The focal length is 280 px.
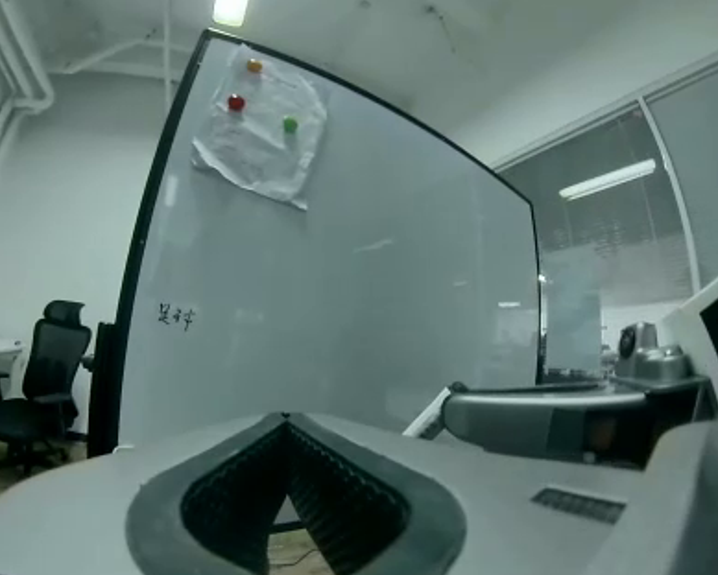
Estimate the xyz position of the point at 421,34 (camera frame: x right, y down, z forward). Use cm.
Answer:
(64.6, -210.2, 190.5)

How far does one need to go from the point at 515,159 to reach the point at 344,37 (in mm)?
1702

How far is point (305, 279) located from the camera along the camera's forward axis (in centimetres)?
43.6

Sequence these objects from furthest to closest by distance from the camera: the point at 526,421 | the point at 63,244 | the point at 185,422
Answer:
1. the point at 63,244
2. the point at 185,422
3. the point at 526,421

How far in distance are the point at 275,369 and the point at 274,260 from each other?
166 mm

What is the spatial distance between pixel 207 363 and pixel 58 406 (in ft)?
5.466

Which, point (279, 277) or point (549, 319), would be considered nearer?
point (279, 277)

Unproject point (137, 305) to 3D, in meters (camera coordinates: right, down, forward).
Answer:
(-0.280, 0.025, 0.285)

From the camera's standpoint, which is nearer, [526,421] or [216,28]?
[526,421]

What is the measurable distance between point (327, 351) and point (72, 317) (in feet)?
5.968

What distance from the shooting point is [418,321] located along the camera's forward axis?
58.6cm

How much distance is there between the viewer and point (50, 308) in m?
1.105

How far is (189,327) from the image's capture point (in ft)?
1.063

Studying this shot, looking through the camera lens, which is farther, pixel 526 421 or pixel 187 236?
pixel 187 236

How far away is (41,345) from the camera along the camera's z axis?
1.031 meters

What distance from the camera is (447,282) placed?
0.658m

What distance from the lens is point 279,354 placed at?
399 mm

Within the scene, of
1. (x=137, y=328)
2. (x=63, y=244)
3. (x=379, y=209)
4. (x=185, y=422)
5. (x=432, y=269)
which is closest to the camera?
(x=137, y=328)

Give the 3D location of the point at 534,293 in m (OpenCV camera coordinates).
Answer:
(0.637, 0.025, 0.982)

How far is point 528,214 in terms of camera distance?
1.033 m

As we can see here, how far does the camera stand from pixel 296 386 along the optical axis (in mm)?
411

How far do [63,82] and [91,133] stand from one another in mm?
712

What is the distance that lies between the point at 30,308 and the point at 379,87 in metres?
3.664
